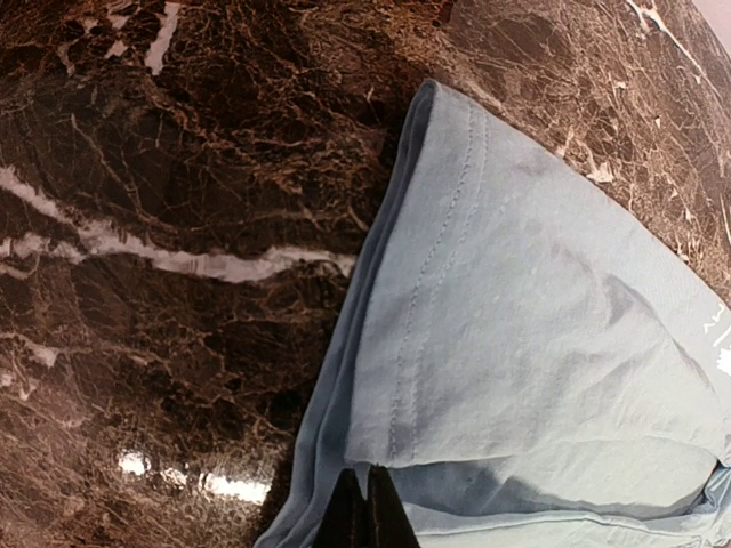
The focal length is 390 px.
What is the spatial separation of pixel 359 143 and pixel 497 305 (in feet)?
0.216

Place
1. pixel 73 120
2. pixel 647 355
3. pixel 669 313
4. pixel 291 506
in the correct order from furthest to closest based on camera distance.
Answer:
pixel 669 313 > pixel 647 355 > pixel 291 506 > pixel 73 120

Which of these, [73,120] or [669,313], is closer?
[73,120]

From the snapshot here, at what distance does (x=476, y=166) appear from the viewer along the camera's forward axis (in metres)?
0.107

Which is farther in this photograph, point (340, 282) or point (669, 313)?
point (669, 313)

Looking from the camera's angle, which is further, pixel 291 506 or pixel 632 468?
pixel 632 468

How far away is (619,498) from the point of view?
0.560 ft

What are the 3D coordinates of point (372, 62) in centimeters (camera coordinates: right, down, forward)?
(0.5, -6.8, 11.2)

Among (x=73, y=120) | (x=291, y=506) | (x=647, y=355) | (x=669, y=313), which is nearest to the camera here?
(x=73, y=120)

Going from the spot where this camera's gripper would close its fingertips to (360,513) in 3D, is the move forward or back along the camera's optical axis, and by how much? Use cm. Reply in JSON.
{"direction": "back", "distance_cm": 1.8}

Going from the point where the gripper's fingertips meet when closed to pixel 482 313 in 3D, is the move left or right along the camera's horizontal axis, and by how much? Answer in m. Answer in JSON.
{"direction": "right", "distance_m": 0.037}

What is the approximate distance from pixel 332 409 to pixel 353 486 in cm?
3.3

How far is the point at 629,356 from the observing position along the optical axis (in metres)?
0.136

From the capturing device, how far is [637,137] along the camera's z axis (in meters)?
0.154

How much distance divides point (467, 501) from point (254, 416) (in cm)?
9.0

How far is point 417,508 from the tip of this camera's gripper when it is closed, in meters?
0.050

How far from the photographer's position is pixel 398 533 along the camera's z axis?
0.062 metres

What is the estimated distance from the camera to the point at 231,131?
0.102 m

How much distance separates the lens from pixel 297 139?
0.354ft

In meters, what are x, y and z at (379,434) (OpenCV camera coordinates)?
(0.007, 0.045, 0.105)

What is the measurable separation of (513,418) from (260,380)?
0.273 ft

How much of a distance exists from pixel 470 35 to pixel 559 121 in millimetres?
50

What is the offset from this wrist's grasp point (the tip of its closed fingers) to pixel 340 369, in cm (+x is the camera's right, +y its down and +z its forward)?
(-0.7, -2.7, 1.9)

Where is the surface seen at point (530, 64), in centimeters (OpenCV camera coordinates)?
(7.0, -8.4, 13.0)

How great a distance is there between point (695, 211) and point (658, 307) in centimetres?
8.1

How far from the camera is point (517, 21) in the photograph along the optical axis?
0.419 ft

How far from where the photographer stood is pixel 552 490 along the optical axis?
14.6cm
